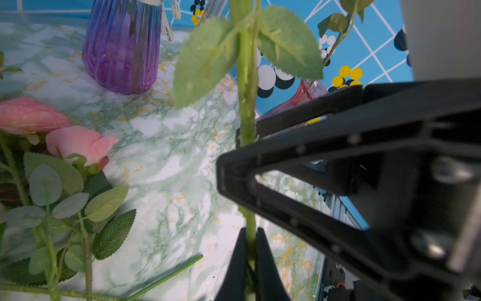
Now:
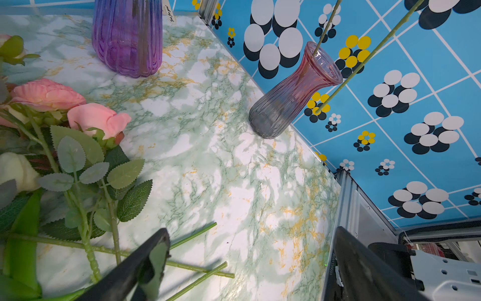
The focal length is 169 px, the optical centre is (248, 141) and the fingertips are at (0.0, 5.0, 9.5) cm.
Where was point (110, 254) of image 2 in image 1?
[80, 298]
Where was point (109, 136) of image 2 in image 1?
[92, 162]
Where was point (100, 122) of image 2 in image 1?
[82, 147]
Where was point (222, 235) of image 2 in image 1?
[208, 269]
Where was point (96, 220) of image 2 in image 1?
[67, 259]
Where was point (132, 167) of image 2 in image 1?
[114, 195]
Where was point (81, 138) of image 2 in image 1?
[58, 166]
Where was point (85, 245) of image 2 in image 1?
[51, 292]
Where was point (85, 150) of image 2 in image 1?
[62, 179]
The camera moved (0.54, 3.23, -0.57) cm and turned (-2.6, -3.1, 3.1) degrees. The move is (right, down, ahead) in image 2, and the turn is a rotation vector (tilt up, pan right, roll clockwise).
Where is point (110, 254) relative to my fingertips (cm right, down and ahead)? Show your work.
In image 1: (80, 298)
Lens distortion: small
With the camera's turn undone = (80, 298) rotated by (2.6, 3.1, -3.1) degrees = (111, 285)
Parallax in y = 285 - 254 = 31 px
Pixels from centre = 285 - 141 = 144 px
Depth = (focal length * move down - pixels from centre * move ahead) / parallax = (169 * 3.23 - 144 * (-0.57)) / 31 = (545.87 - (-82.08)) / 31 = 627.95 / 31 = 20.3 cm
Right of the camera ≈ -16.7 cm
Down from the camera ≈ 12.8 cm
Offset = (right, down, depth) - fingertips = (-16.7, 12.8, 20.3) - (0.0, 5.0, 9.5) = (-16.7, 7.8, 10.8) cm
Between the fingers? no
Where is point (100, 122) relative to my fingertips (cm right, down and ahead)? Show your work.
In image 1: (82, 147)
Lens distortion: small
With the camera's turn undone = (82, 147) rotated by (2.6, 3.1, -3.1) degrees = (100, 147)
Parallax in y = 147 - 122 = 25 px
Pixels from centre = 147 - 141 = 6 px
Depth = (focal length * move down - pixels from centre * move ahead) / parallax = (169 * 3.23 - 6 * (-0.57)) / 25 = (545.87 - (-3.42)) / 25 = 549.29 / 25 = 22.0 cm
Right of the camera ≈ -19.5 cm
Down from the camera ≈ -2.3 cm
Offset = (right, down, depth) - fingertips = (-19.5, -2.3, 22.0) - (0.0, 5.0, 9.5) = (-19.5, -7.3, 12.5) cm
Between the fingers? no
